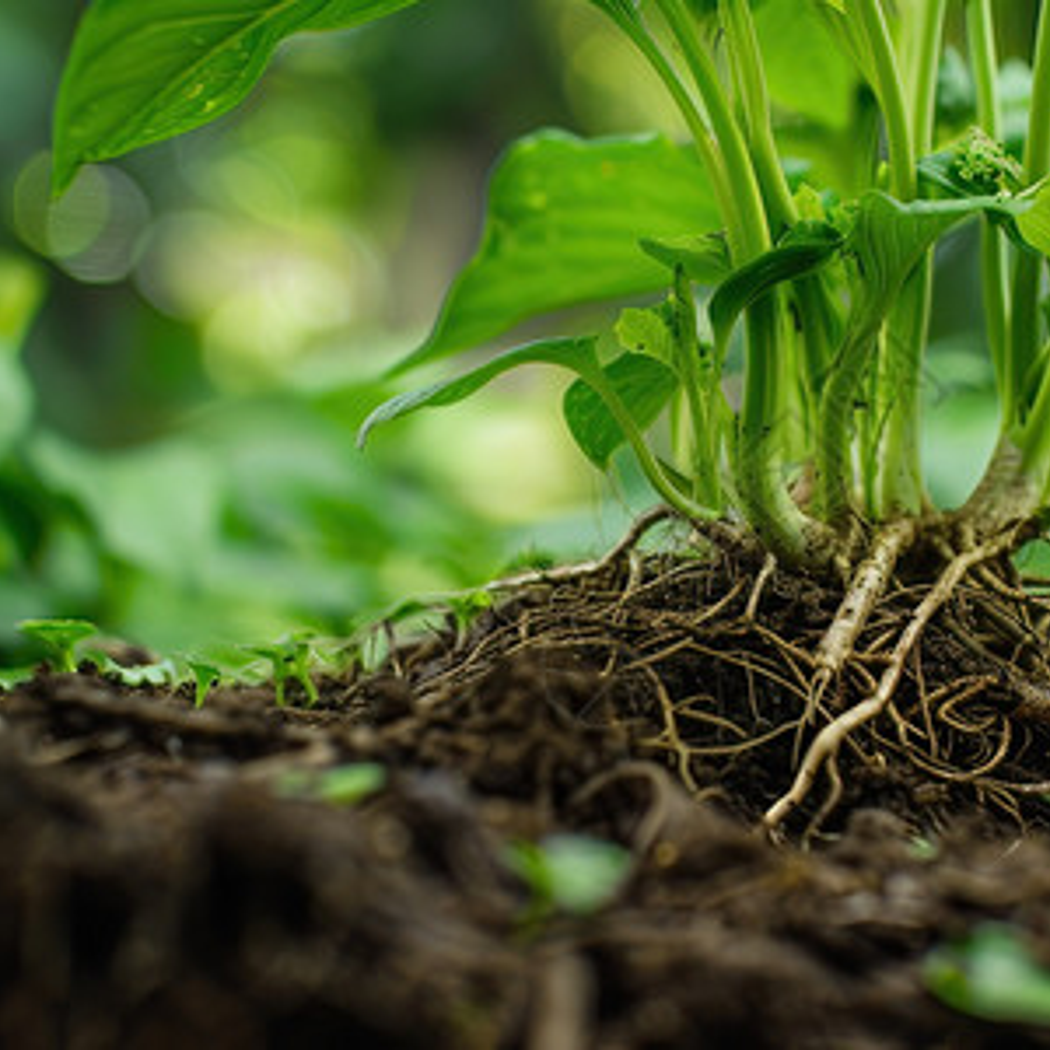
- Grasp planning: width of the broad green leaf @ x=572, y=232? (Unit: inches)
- Approximately 2.4 inches.
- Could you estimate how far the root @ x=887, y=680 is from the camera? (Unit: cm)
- It's about 45.2 centimeters away.
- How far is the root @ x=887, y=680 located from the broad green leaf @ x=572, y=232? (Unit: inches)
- I get 8.0 inches.
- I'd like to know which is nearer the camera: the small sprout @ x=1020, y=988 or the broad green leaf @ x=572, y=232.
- The small sprout is nearer the lens.
